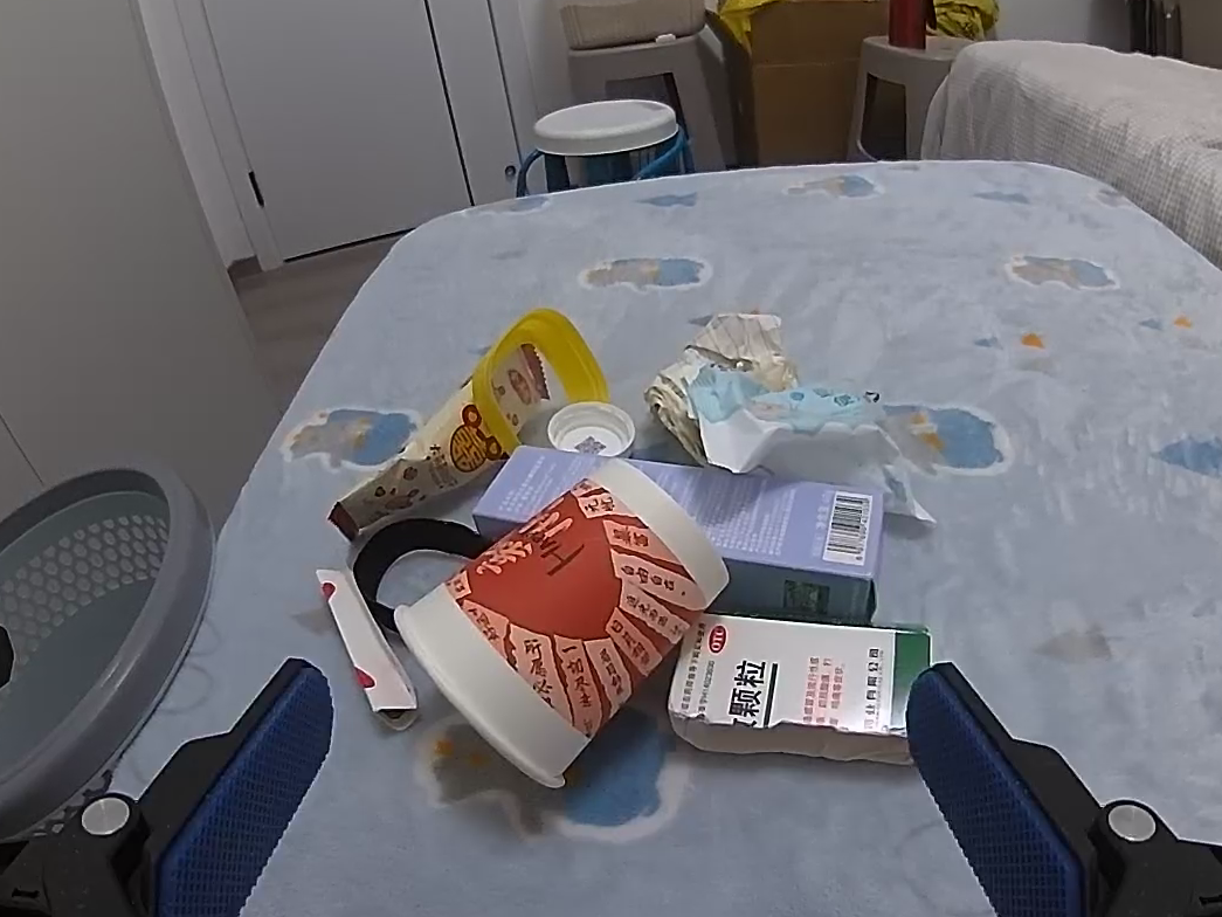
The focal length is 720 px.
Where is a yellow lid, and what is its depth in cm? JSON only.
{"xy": [545, 329], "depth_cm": 33.8}
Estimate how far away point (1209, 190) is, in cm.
44.0
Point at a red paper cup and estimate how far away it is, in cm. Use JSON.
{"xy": [538, 641], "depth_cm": 18.1}
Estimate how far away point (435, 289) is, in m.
0.519
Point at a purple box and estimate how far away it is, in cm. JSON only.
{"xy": [798, 546], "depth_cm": 23.8}
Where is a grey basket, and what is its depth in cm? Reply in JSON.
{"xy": [96, 578], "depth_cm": 40.8}
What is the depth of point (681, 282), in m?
0.469
